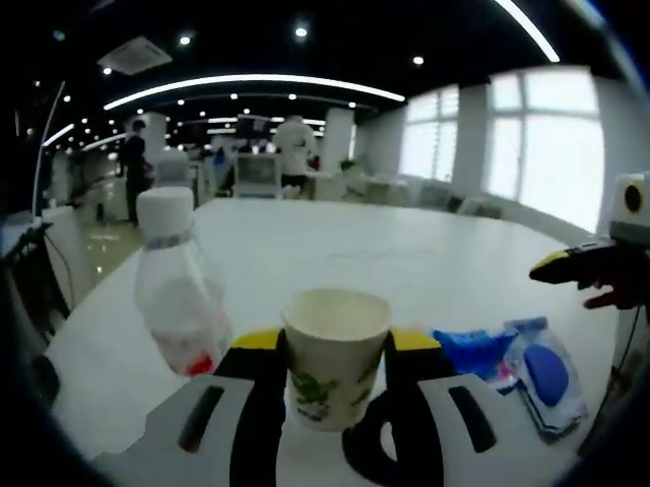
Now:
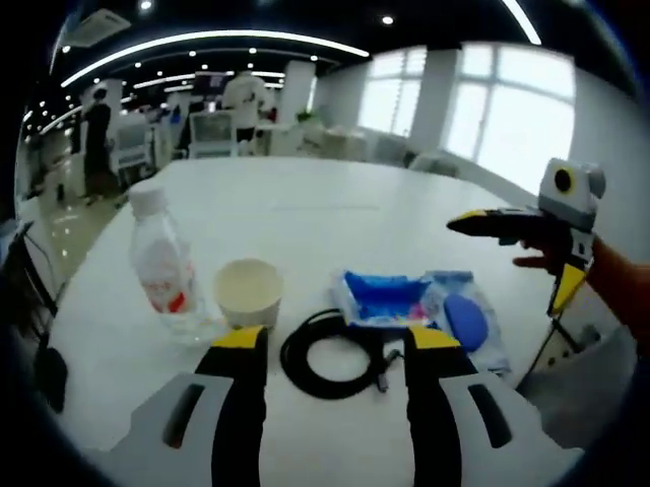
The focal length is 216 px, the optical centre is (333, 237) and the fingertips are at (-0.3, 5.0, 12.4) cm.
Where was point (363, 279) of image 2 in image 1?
[451, 339]
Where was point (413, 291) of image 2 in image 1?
[499, 348]
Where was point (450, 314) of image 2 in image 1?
[531, 367]
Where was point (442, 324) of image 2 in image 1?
[525, 379]
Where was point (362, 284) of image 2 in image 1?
[452, 345]
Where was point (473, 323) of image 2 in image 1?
[555, 373]
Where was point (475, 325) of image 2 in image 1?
[557, 375]
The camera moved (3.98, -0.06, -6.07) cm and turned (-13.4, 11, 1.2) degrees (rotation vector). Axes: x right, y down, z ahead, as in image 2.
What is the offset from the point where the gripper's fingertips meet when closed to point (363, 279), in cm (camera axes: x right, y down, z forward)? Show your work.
In image 1: (451, 339)
Lens distortion: too large to triangulate
Depth ≈ 25.3 cm
Right of the camera = (x − centre x) × depth / focal length = (363 − 333) × 25.3 / 216 = 3.5 cm
Down from the camera = (y − centre y) × depth / focal length = (279 − 237) × 25.3 / 216 = 4.9 cm
Offset = (right, down, depth) − fingertips = (3.5, 4.9, 25.3) − (-0.3, 5.0, 12.4) = (3.8, -0.1, 12.9) cm
Would closing now pinch that exact spot? no
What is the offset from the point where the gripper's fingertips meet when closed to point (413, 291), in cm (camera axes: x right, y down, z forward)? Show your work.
In image 1: (499, 348)
Lens distortion: too large to triangulate
Depth ≈ 27.6 cm
Right of the camera ≈ 11.1 cm
Down from the camera ≈ 7.4 cm
Offset = (right, down, depth) − fingertips = (11.1, 7.4, 27.6) − (-0.3, 5.0, 12.4) = (11.4, 2.4, 15.2) cm
Would closing now pinch that exact spot? no
